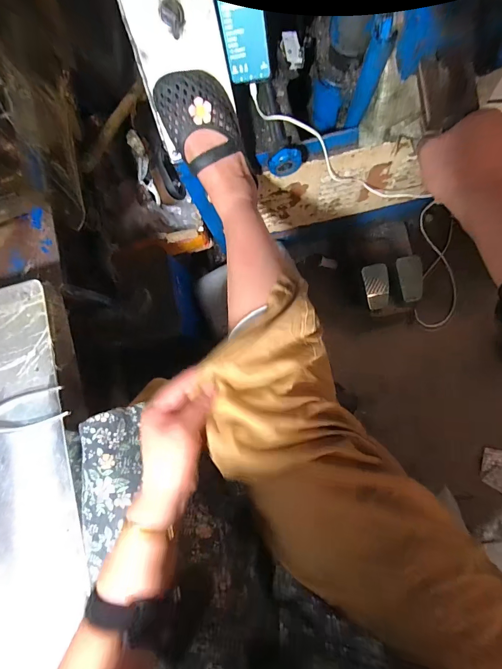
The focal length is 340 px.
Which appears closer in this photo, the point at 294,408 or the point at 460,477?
the point at 294,408

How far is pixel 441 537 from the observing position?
0.327 meters

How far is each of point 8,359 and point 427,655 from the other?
21.56 inches

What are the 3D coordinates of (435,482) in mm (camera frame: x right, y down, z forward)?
(643, 517, 1187)

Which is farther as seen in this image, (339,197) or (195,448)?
(339,197)

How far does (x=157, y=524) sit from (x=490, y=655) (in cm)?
29.7

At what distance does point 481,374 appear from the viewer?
1085mm

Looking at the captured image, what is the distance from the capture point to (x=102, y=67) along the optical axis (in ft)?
2.736

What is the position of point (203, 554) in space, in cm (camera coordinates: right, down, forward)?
(-5.2, 24.4, 37.6)

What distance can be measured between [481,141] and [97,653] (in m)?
0.526

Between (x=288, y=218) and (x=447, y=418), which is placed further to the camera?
(x=447, y=418)

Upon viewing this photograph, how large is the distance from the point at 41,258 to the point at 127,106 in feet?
1.743

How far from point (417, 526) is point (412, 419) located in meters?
1.010

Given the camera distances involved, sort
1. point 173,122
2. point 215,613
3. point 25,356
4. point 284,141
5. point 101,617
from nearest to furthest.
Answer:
point 101,617 → point 215,613 → point 25,356 → point 173,122 → point 284,141

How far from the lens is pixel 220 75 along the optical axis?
0.531 m

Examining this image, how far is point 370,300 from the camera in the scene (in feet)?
3.484

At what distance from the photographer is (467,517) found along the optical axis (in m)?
1.110

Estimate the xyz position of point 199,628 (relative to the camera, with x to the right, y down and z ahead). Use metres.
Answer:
(-0.053, 0.303, 0.350)

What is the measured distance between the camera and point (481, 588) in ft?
1.009

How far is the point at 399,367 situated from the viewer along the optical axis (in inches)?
48.98

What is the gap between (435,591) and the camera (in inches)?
11.73

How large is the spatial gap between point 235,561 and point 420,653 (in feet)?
0.629

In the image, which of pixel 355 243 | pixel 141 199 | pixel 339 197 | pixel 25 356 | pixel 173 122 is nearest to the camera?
pixel 25 356
